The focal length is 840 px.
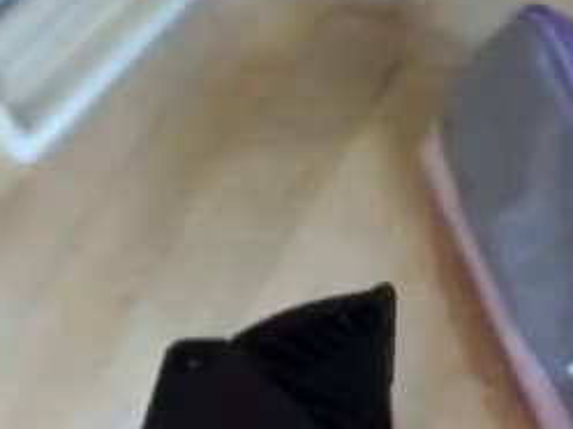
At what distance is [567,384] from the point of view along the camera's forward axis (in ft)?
0.931

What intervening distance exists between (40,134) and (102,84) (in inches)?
1.56

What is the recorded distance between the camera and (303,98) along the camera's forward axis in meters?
0.416

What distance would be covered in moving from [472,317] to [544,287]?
5.6 centimetres

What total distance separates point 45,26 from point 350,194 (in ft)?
0.613

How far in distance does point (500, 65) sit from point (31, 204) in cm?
22.7

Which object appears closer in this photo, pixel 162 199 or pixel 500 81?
pixel 500 81

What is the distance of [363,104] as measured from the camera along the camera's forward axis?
408mm

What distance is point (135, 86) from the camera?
0.438 metres

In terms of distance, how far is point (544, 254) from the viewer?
295 millimetres

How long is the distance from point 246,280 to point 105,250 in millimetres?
68

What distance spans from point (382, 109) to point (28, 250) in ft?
0.576

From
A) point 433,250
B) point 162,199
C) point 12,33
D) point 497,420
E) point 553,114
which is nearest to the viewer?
point 553,114

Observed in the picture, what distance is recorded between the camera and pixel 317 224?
1.250 feet

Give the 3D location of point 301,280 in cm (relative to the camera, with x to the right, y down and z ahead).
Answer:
(0.7, 2.9, 36.9)

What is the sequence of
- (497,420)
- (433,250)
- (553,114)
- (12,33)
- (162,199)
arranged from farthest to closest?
(12,33), (162,199), (433,250), (497,420), (553,114)

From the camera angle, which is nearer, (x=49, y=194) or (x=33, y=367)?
(x=33, y=367)

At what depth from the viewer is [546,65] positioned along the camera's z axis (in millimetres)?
308

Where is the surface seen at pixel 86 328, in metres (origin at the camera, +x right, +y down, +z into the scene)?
(-0.085, 0.050, 0.378)

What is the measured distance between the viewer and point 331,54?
1.401ft

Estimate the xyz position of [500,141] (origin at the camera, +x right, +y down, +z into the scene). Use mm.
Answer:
(84, -29, 323)

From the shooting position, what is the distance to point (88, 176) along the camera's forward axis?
16.39 inches
